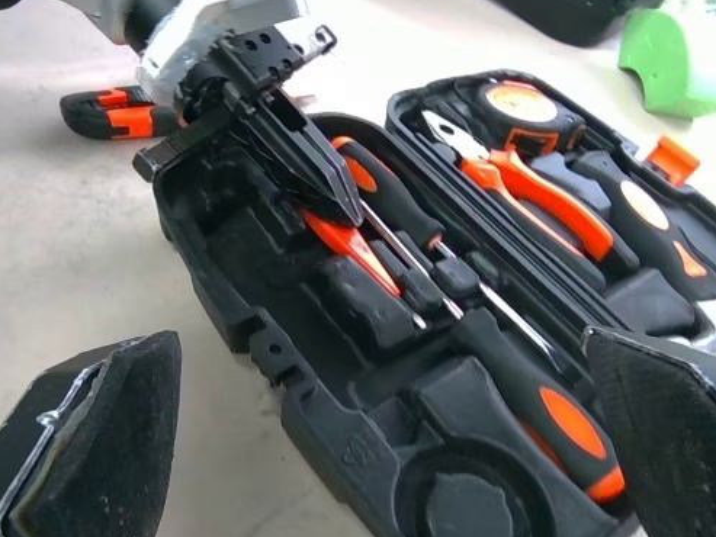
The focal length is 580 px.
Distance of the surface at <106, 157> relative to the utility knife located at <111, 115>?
2.3 centimetres.
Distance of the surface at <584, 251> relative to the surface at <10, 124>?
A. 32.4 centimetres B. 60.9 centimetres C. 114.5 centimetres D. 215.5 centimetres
A.
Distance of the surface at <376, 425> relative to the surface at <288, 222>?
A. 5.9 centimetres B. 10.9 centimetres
B.
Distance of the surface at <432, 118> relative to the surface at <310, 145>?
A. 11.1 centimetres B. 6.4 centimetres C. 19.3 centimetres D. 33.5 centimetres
A.
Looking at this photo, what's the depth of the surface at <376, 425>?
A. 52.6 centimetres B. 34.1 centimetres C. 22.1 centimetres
C.
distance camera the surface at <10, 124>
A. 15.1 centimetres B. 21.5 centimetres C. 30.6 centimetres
C.
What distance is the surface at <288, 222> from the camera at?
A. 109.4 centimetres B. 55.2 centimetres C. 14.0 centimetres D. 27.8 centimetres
D.
